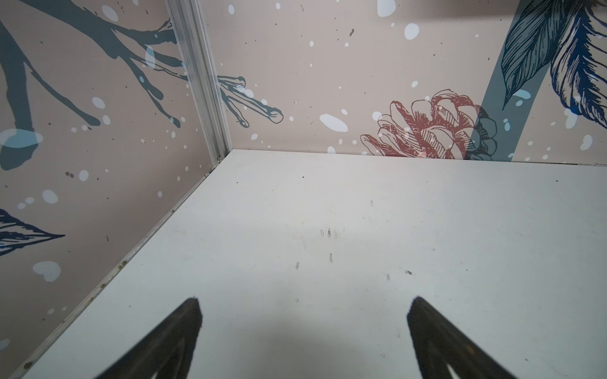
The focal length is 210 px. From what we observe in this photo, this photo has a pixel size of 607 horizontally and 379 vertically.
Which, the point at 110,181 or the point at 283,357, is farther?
the point at 110,181

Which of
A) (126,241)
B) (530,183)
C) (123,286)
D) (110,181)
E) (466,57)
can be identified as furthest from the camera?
(466,57)

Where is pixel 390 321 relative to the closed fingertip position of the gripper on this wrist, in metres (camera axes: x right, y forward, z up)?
(0.081, 0.099, -0.065)

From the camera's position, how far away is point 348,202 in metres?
0.327

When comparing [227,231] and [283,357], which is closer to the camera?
[283,357]

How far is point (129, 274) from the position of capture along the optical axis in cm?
24.2

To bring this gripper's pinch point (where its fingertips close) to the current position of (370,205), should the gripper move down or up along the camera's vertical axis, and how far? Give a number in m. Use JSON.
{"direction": "up", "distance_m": 0.022}

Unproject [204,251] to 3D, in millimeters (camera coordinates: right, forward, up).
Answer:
(-121, 264, -77)

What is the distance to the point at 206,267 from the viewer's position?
0.246 meters

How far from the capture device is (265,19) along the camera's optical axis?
1.284 ft

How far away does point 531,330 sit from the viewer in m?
0.184

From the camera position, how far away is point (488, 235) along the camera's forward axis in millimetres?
268

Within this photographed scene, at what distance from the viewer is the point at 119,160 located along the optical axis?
0.304 meters

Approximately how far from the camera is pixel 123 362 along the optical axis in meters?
0.062

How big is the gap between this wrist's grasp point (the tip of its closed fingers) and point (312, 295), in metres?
0.133

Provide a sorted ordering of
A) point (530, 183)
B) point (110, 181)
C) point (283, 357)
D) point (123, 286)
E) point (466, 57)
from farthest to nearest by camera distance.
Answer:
point (466, 57) > point (530, 183) > point (110, 181) > point (123, 286) > point (283, 357)

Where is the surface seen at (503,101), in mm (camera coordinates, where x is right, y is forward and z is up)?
(379, 400, 146)

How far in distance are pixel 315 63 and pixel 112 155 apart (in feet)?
1.192

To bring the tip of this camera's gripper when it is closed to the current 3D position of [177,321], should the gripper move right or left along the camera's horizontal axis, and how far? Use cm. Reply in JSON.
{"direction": "left", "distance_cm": 4.6}

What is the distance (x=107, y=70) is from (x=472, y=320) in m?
0.494

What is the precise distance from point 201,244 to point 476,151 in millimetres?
542

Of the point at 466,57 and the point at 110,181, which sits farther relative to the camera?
the point at 466,57

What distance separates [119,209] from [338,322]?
328 millimetres

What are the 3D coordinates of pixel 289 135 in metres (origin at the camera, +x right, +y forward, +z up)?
(-0.029, 0.497, 0.107)

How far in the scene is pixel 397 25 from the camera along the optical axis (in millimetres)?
369

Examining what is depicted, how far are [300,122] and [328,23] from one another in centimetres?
17.6

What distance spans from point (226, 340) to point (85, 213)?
0.239 m
